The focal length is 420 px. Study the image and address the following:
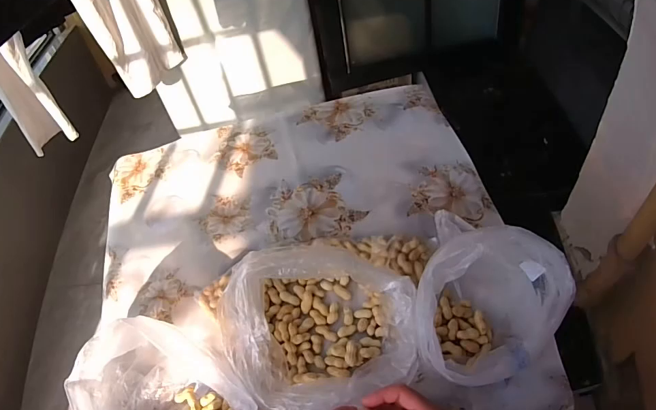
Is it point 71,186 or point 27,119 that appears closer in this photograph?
point 27,119

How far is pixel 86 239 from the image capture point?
1.294m

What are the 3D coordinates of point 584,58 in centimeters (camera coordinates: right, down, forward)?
(156.3, -90.3, 205.8)

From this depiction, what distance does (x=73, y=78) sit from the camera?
1.481m

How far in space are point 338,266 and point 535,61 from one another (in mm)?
1611

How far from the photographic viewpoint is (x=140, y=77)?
104.0cm

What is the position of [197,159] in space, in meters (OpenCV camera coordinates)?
(-0.230, -0.084, 0.714)

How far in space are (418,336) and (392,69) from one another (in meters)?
1.228

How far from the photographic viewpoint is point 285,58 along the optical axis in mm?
1219

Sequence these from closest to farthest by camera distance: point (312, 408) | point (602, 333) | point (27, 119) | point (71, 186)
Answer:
point (312, 408)
point (602, 333)
point (27, 119)
point (71, 186)

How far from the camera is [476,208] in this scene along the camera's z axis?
59.0 cm

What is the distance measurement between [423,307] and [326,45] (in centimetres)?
105.5

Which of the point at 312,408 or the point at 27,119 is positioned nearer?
the point at 312,408

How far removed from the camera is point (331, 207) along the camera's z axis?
24.21 inches

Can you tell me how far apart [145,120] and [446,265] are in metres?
1.533

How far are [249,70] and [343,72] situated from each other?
1.045 feet

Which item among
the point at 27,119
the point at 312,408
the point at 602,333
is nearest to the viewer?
the point at 312,408

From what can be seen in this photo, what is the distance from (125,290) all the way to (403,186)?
44.7 cm

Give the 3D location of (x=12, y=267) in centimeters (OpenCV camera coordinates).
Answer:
(-94.6, 16.9, 98.5)

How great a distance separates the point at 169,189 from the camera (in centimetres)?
67.2

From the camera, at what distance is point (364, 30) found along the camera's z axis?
128.2 centimetres

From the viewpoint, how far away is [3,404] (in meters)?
0.834
